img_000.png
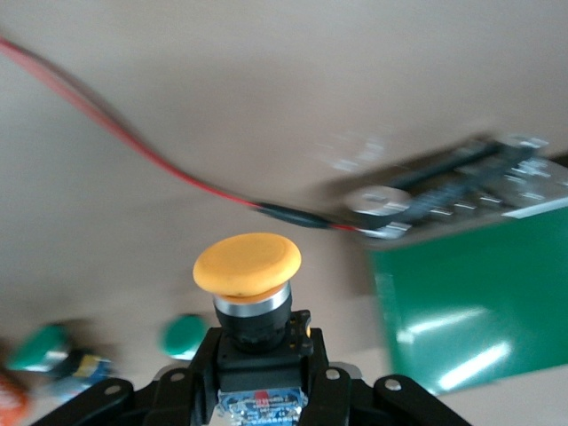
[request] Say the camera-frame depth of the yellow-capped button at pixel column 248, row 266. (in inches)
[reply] 4.7
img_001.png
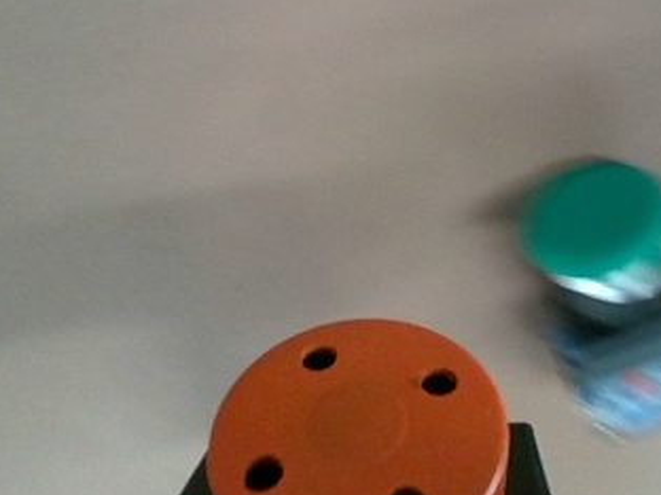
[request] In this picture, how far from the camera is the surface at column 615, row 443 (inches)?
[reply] 10.9
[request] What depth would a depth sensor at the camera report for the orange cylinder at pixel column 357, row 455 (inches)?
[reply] 4.9
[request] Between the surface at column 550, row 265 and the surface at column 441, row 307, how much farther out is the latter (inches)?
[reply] 1.4
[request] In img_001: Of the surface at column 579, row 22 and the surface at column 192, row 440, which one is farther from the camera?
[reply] surface at column 192, row 440
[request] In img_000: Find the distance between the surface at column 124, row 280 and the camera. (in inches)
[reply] 10.8
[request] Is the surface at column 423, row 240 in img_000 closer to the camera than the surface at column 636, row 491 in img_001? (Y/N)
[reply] Y.
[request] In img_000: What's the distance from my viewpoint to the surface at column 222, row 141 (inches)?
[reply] 9.0
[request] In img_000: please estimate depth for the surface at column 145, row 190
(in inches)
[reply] 9.4
